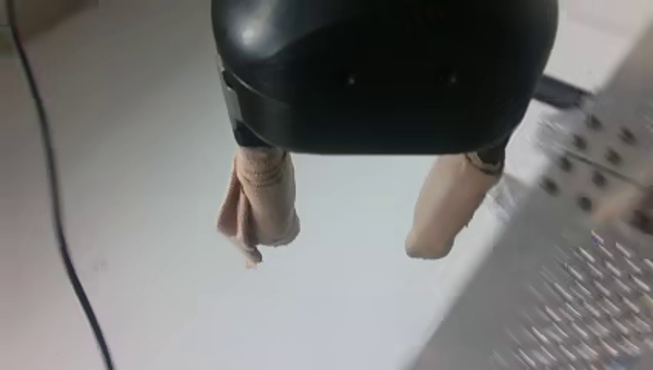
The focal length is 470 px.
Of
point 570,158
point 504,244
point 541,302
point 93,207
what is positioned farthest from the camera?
point 93,207

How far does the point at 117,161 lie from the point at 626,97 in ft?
1.693

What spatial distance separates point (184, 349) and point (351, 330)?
13.1cm

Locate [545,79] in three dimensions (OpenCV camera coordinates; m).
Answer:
(0.235, -0.132, 0.516)

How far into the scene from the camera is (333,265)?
392 mm

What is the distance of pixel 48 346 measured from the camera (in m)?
0.380

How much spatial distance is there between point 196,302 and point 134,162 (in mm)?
187

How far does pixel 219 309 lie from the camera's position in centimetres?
38.2

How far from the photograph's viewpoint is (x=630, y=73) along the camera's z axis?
1.553 ft

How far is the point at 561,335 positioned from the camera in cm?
33.4

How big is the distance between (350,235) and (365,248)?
0.065 feet

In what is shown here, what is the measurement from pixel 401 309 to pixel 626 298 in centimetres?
16.3

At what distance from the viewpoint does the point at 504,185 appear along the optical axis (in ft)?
1.426

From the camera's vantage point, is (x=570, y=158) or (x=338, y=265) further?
(x=570, y=158)

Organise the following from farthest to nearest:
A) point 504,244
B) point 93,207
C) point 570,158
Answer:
point 93,207, point 570,158, point 504,244

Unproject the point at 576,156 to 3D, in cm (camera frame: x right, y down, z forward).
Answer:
(22.0, -3.9, 42.2)

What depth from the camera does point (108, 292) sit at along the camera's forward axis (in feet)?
1.324

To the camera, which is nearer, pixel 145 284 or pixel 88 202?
pixel 145 284

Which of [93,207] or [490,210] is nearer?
[490,210]

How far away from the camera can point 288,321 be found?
1.206 ft

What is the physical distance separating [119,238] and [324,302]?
20.7 centimetres

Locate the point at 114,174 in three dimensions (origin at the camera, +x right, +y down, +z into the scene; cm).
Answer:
(-22.4, -2.5, 48.4)

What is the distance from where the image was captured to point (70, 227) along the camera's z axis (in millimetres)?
453
